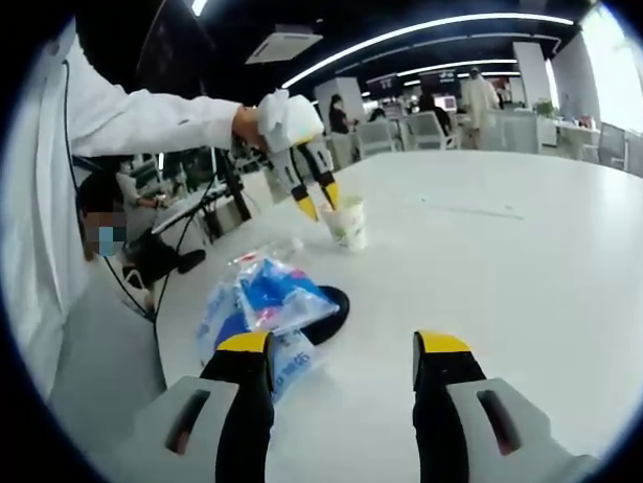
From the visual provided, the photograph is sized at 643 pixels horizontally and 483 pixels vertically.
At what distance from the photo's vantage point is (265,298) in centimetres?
25.7

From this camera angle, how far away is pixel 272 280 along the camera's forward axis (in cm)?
26.7

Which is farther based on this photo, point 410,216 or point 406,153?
point 406,153

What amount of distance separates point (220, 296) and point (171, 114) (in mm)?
301

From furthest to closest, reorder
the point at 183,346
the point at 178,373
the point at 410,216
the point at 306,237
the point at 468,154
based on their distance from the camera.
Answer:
the point at 468,154
the point at 306,237
the point at 410,216
the point at 183,346
the point at 178,373

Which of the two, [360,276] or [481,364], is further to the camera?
[360,276]

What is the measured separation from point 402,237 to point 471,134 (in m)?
2.723

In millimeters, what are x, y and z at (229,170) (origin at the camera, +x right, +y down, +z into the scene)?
(-336, -251, 723)

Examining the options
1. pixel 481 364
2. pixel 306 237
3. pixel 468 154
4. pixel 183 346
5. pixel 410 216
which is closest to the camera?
pixel 481 364

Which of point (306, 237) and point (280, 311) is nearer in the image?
point (280, 311)

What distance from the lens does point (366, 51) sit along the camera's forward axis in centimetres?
363.5

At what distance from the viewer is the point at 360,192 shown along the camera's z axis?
0.626 metres

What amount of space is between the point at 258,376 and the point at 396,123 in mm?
3440

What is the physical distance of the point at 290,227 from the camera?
557 millimetres

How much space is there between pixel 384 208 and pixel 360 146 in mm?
2770

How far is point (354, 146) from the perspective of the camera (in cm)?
331.9

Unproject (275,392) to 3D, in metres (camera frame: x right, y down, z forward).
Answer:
(-0.041, 0.127, 0.151)

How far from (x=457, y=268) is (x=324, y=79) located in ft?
19.389

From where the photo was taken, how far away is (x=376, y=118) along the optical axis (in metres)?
2.738

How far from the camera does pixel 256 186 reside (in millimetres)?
2048

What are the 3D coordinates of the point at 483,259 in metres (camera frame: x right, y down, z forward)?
(0.221, 0.027, 0.244)

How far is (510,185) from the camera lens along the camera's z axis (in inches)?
15.02

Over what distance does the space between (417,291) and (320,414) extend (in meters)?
0.180
